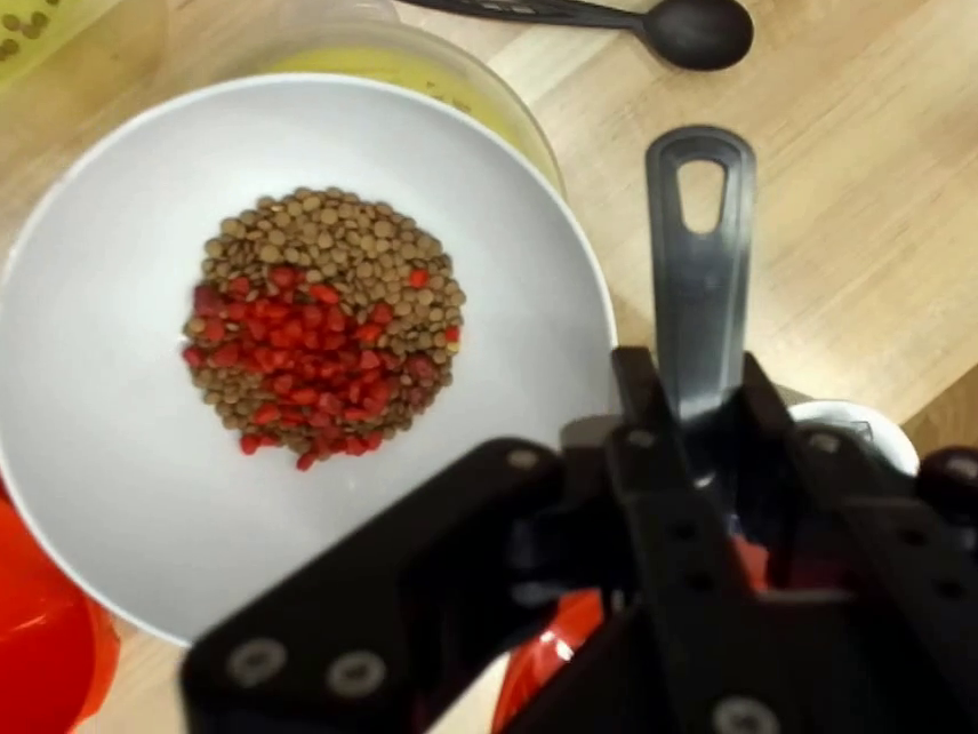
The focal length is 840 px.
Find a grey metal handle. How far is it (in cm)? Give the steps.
Position in the image: (699, 261)
Endpoints: (701, 126), (701, 428)
Size in the image = 428 − 126 = 302 px
Actual size ≈ 5.2 cm
Distance = focal length × actual size / size in the image = 840 × 5.2 / 302 = 14.5 cm
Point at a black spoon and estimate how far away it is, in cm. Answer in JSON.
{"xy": [694, 29], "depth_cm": 36.6}
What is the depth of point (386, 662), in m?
0.085
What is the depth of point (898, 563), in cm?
9.3
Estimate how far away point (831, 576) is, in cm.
10.6
